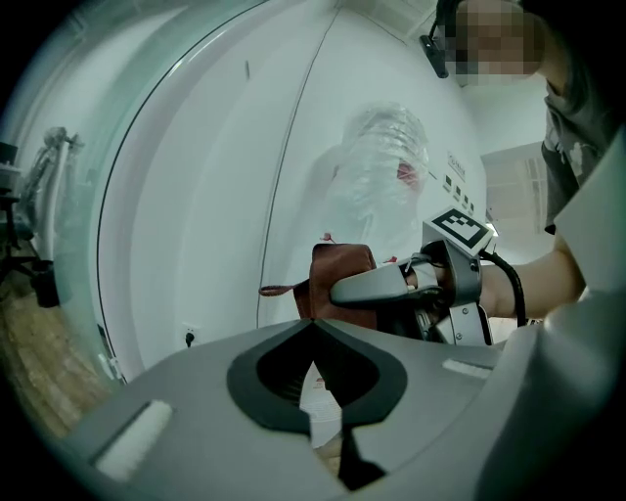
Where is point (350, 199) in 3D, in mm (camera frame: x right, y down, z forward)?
(81, -105, 304)

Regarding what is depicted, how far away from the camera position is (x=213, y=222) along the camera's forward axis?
431 millimetres

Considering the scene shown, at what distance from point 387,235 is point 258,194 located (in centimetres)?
39.8

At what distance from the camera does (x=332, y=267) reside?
0.536 ft

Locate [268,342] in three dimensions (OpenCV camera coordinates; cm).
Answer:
(-2.3, 5.0, 6.8)

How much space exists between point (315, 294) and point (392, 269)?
0.080m

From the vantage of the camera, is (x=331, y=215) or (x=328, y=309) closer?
(x=328, y=309)

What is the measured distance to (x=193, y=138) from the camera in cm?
33.9

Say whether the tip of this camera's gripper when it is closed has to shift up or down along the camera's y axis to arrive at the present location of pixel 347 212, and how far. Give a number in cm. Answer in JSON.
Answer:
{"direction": "up", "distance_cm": 13.0}

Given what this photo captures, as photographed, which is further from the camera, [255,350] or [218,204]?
[218,204]

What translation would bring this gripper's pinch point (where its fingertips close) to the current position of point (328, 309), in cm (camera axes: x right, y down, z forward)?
(0.7, 0.8, 3.0)

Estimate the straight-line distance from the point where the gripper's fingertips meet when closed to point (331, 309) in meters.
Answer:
0.032

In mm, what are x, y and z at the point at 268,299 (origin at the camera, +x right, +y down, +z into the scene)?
(-158, 185, 498)

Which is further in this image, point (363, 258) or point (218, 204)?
point (218, 204)

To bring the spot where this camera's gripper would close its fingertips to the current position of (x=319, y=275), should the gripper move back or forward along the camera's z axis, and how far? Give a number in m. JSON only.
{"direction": "forward", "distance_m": 0.049}

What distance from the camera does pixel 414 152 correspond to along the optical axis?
0.290m

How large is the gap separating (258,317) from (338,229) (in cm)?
43.4

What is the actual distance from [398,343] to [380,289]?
6.5 cm

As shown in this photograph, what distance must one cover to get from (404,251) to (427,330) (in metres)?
0.601

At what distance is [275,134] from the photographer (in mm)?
430

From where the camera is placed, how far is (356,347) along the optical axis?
0.212 ft

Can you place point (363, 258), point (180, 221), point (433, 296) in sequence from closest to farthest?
1. point (433, 296)
2. point (363, 258)
3. point (180, 221)

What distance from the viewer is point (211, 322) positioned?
46.8 centimetres

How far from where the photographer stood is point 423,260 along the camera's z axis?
0.126m

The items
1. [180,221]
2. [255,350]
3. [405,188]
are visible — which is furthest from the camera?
[180,221]

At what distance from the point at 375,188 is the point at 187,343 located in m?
0.825

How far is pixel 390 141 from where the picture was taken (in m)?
0.281
